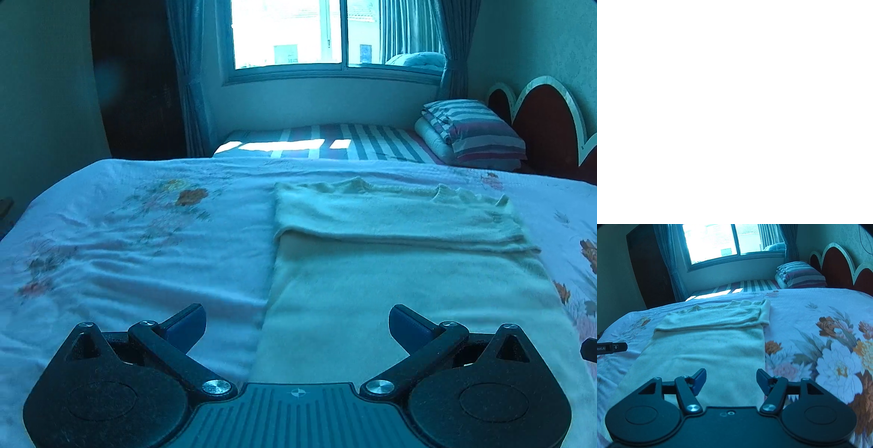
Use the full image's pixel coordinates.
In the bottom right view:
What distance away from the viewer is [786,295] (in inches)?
18.72

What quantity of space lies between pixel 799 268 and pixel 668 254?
1891mm

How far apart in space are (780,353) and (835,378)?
0.414 feet

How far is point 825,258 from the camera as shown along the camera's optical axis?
102.8 centimetres

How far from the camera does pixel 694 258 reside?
1.830m

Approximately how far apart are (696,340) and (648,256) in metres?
2.429

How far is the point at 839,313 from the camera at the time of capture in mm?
312

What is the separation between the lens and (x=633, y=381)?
0.804ft

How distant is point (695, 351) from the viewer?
0.959 feet

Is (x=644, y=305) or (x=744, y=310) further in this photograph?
(x=644, y=305)

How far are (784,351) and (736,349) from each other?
99 mm

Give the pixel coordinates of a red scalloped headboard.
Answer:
[838,265]

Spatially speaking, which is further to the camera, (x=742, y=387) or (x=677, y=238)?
(x=677, y=238)

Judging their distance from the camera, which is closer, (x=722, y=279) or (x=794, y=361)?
(x=794, y=361)

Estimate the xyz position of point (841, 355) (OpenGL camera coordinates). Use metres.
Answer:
(0.230, -0.030, -0.198)

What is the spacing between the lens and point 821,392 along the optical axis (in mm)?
65

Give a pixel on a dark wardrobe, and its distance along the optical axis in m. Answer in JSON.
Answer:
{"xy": [648, 267], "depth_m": 1.734}

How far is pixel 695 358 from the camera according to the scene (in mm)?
274

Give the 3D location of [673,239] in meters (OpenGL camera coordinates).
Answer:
(-0.949, 1.648, -1.445)
